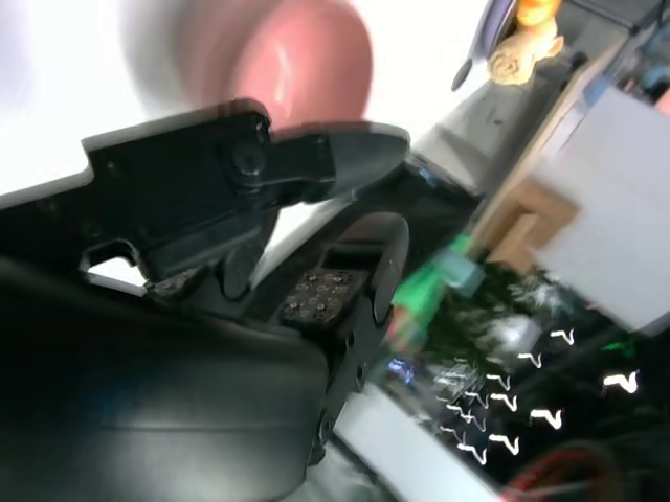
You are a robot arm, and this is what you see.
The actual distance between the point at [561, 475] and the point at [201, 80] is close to 15.9 feet.
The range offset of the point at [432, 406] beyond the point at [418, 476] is 8.4 feet.
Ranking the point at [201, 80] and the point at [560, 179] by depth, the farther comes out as the point at [560, 179].
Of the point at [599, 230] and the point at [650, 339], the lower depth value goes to the point at [599, 230].
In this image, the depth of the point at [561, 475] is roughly 12.9 feet.
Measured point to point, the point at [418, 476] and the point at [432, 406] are 8.9 feet apart.
